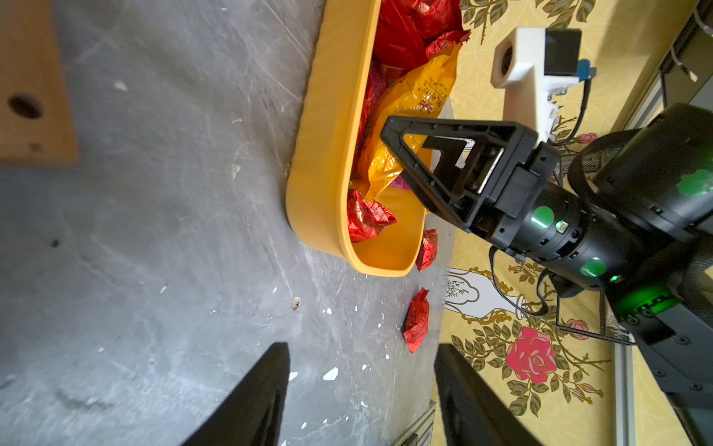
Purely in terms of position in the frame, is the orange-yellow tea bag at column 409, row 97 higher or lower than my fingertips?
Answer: In the frame, the orange-yellow tea bag at column 409, row 97 appears higher than the fingertips.
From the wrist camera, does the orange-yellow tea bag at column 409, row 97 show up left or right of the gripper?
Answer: Going by the photo, right.
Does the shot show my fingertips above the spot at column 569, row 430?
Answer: Yes.
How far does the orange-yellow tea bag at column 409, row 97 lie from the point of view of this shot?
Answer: That's 173mm.
